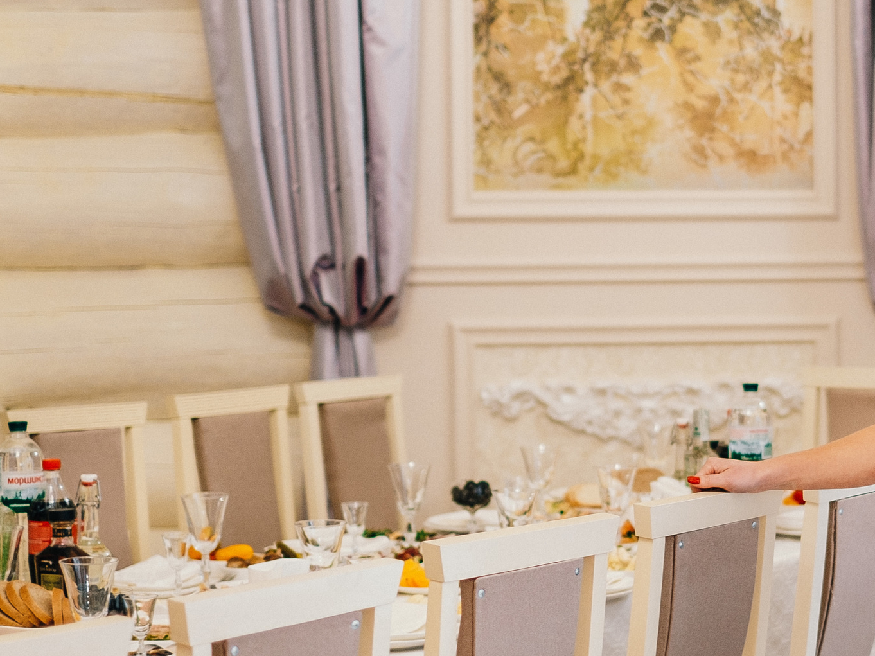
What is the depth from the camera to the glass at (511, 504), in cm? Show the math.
Edge pixels: (513, 476), (513, 526)
Actual size parallel to the image plane ≈ 10.4 cm
Apparent size = 526 - 476 = 50 px
Focal length ≈ 2420 px
Depth = focal length * actual size / apparent size = 2420 * 10.4 / 50 = 503.4 cm
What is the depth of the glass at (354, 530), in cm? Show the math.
Edge pixels: (353, 501), (353, 559)
Actual size parallel to the image plane ≈ 11.3 cm
Apparent size = 559 - 501 = 58 px
Depth = focal length * actual size / apparent size = 2420 * 11.3 / 58 = 471.5 cm
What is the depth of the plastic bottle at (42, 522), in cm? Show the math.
Edge pixels: (60, 461), (31, 580)
Actual size parallel to the image plane ≈ 19.9 cm
Apparent size = sqrt((60 - 31)^2 + (580 - 461)^2) = 122 px
Depth = focal length * actual size / apparent size = 2420 * 19.9 / 122 = 394.7 cm
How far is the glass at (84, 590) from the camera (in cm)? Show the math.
Edge pixels: (88, 555), (88, 618)
Actual size parallel to the image plane ≈ 10.6 cm
Apparent size = 618 - 555 = 63 px
Depth = focal length * actual size / apparent size = 2420 * 10.6 / 63 = 407.2 cm
